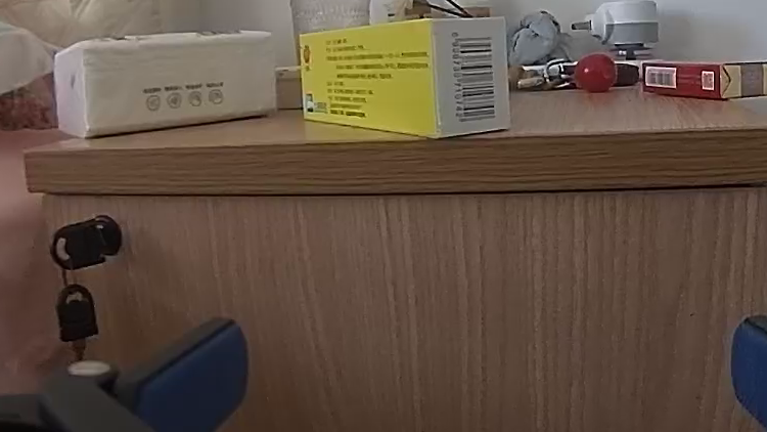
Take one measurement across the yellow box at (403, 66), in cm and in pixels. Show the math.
True size ≈ 5.1 cm
Endpoints: (402, 21), (406, 134)
Apparent size = sqrt((406 - 402)^2 + (134 - 21)^2) = 113 px
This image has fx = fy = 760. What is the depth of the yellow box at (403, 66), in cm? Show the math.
Depth = focal length * true size / apparent size = 760 * 5.1 / 113 = 34.3 cm
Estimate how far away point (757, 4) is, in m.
0.74
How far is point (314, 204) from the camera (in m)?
0.35
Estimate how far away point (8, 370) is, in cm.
40.0
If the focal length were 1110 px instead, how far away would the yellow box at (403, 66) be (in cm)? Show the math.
Depth = focal length * true size / apparent size = 1110 * 5.1 / 113 = 50.1 cm
